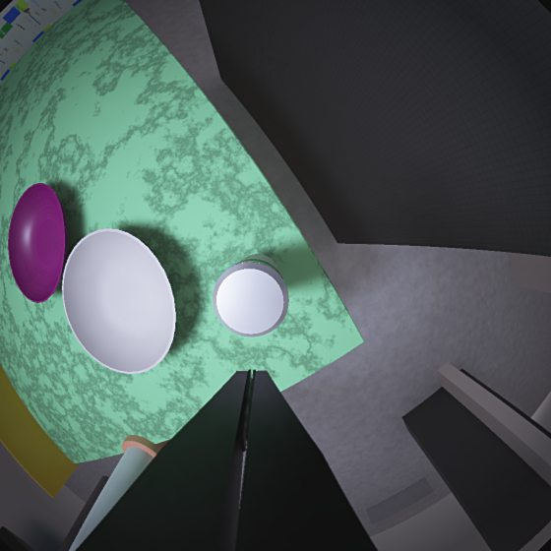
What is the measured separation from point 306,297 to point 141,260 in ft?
0.71

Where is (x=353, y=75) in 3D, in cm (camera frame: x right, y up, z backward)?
(14.7, 37.5, -31.4)

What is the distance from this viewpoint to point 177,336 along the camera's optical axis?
0.971 feet

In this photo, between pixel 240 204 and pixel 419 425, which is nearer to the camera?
pixel 240 204

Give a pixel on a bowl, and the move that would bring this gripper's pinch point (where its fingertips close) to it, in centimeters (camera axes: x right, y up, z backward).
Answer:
[119, 301], offset (-21.0, 0.9, -18.4)

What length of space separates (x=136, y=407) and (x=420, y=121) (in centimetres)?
66.3

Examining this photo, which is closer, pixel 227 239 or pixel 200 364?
pixel 227 239

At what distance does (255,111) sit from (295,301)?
109.6 cm

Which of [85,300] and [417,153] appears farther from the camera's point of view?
[417,153]

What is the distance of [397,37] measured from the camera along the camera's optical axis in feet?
0.58

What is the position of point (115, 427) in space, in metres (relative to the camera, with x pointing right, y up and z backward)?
(-0.311, -0.295, -0.318)

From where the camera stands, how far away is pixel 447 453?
0.88m

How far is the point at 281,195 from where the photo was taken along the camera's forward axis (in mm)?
1159

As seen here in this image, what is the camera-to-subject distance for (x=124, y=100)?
0.24 m

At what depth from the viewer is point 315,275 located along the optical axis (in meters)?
0.29

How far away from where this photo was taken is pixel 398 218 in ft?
1.72

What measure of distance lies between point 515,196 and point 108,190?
55.8 centimetres

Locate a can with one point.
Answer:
(251, 296)

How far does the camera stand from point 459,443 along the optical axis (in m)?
0.88
